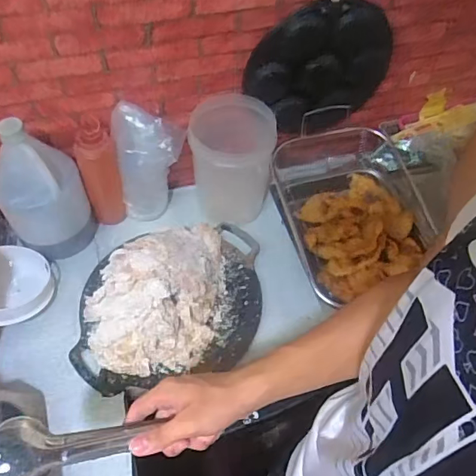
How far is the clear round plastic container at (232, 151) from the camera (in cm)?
92.4
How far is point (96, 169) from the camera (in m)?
0.86
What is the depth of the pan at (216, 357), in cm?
85.6
